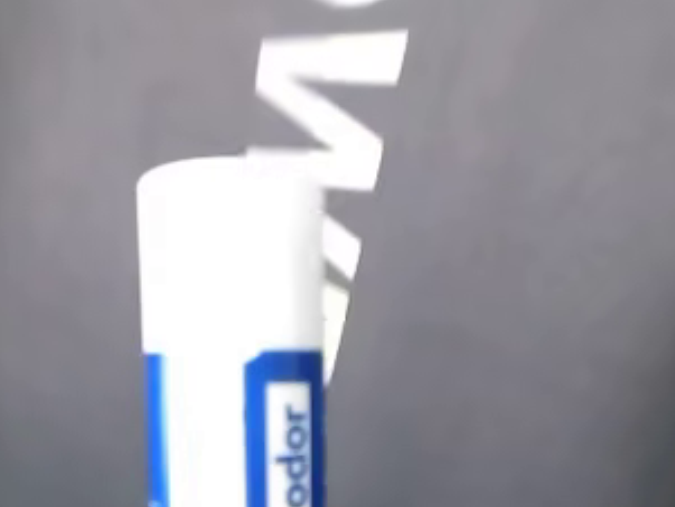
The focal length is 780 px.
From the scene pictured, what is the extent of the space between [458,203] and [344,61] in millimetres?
39

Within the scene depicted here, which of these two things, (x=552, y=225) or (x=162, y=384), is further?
(x=552, y=225)

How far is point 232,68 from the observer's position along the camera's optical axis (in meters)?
0.19

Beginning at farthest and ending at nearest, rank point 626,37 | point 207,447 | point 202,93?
point 202,93
point 626,37
point 207,447

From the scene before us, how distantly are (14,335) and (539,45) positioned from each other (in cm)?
21.3

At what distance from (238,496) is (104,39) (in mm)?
166

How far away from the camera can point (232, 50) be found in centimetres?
19.0

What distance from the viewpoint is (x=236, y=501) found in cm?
8.4

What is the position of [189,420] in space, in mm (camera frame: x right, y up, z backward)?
(-17, -19, -86)

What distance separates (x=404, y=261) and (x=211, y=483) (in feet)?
0.31

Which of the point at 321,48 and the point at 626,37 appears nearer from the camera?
the point at 626,37

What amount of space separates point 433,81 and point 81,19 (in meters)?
0.11

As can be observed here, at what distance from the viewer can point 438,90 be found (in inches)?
6.27

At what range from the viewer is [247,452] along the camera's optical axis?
0.09 m

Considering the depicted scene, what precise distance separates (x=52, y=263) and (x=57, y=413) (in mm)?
58

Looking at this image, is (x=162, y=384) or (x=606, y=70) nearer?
(x=162, y=384)

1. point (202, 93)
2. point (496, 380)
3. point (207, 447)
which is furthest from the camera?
point (202, 93)

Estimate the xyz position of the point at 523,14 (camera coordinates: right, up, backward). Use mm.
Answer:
(32, 41, -147)

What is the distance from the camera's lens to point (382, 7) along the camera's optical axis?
16.4 cm

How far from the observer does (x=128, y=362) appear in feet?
0.78

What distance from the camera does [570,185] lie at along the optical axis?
0.15 metres

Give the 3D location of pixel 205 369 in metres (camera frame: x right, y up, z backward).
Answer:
(-0.015, -0.013, -0.086)

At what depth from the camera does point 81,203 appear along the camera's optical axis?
0.24 metres
